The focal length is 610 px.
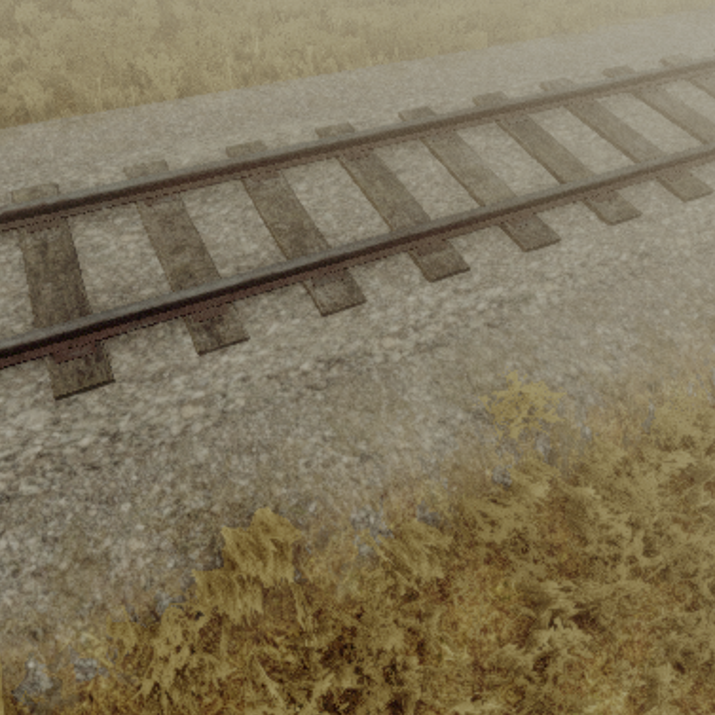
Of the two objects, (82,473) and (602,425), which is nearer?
(82,473)

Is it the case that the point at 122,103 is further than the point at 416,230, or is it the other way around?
the point at 122,103

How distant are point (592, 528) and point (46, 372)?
432 centimetres

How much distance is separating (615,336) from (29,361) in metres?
4.96

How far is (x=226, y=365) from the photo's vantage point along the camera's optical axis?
15.6ft

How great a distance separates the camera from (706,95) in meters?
8.14

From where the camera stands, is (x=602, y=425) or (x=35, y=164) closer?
(x=602, y=425)

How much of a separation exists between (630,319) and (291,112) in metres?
4.47

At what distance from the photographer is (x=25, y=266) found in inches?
197

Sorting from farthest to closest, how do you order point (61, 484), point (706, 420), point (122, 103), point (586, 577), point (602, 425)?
point (122, 103) → point (706, 420) → point (602, 425) → point (586, 577) → point (61, 484)

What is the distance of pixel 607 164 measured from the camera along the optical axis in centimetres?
695

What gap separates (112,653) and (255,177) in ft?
14.1

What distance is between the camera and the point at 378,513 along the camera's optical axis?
14.8ft

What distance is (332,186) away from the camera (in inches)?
243

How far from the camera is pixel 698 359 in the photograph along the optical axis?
568 cm

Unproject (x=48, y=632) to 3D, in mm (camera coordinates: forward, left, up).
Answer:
(3735, 1886, -1651)

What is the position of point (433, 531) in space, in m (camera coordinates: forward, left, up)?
(4.44, -0.52, -1.21)

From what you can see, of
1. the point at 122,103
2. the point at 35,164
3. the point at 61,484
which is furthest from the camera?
the point at 122,103

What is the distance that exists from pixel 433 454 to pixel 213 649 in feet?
6.60

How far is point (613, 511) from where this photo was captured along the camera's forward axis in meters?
4.90

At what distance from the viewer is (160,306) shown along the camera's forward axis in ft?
15.5

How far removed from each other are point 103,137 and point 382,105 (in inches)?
130

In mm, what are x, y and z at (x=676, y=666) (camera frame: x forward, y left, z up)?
(4597, -2207, -2131)
